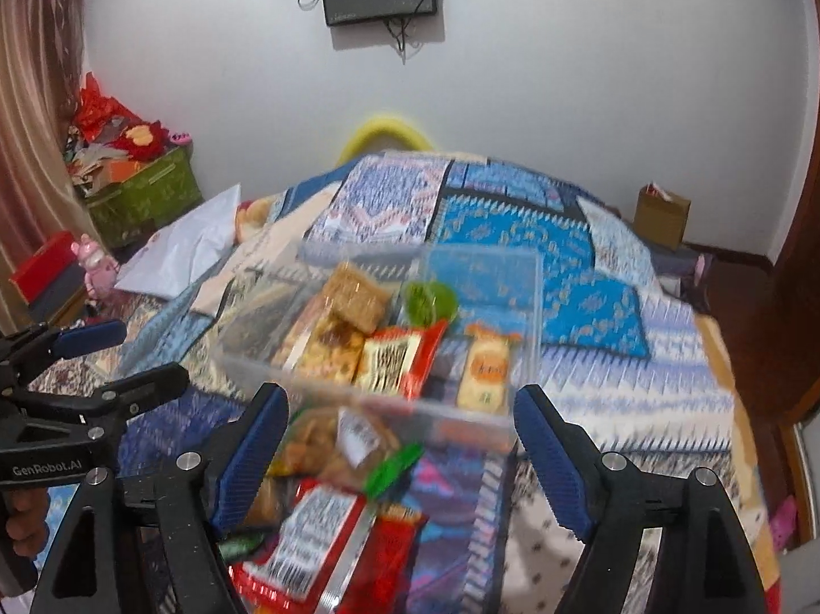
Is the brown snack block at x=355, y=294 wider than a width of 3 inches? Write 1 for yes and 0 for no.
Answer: 0
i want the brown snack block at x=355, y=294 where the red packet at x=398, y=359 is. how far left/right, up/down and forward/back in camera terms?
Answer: 1.4 inches to the right, 2.0 inches down, 0.8 inches back
